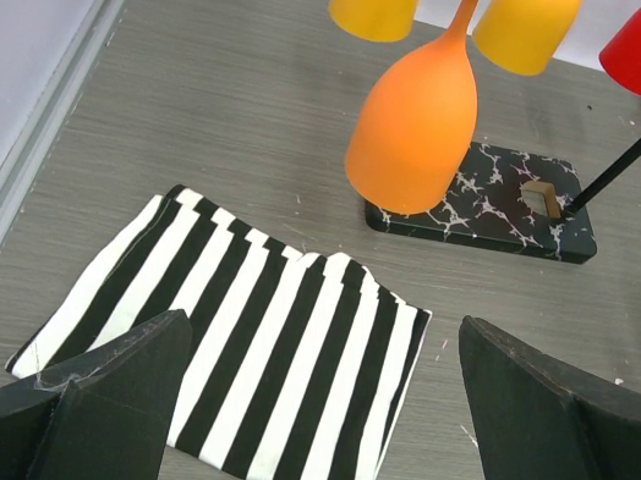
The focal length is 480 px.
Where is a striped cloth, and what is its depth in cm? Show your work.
Location: (307, 348)
Endpoints: (81, 277), (399, 411)
Span in pixels = sqrt((399 - 81)^2 + (411 - 277)^2) = 345 px
Real span ≈ 28.6 cm
Depth = focal length * real span / span in pixels = 480 * 28.6 / 345 = 39.8 cm
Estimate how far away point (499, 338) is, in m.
0.119
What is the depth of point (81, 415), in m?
0.085
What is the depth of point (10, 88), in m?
0.454
